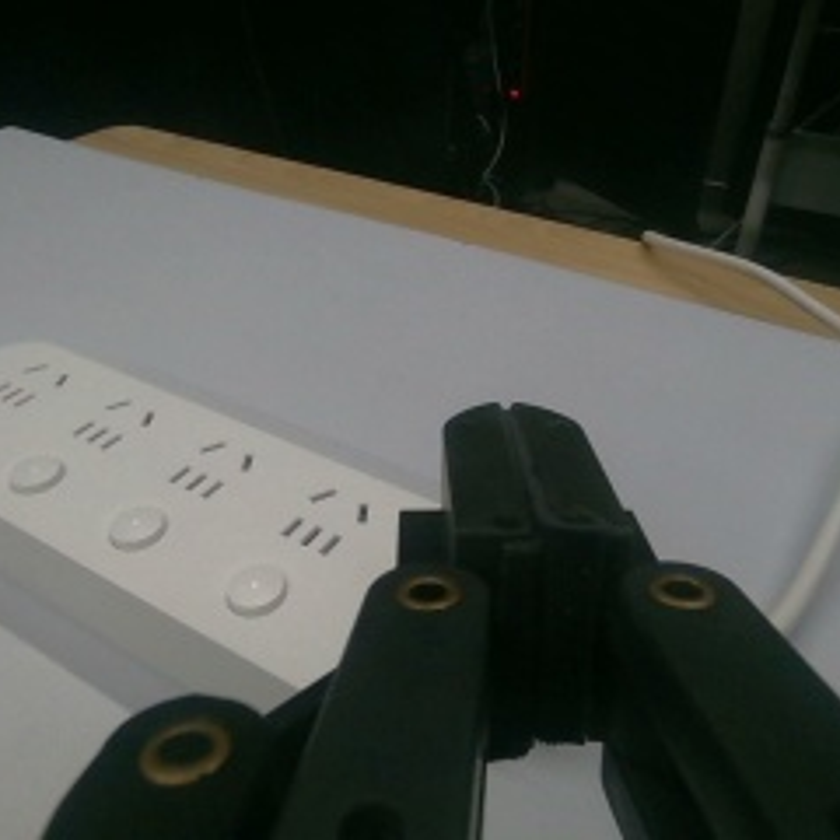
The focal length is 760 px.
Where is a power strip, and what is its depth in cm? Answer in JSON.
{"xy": [173, 523], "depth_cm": 21.2}
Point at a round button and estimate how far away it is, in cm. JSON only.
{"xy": [260, 586], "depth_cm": 19.1}
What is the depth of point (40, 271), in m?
0.396
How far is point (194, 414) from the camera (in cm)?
25.2
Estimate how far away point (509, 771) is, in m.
0.187
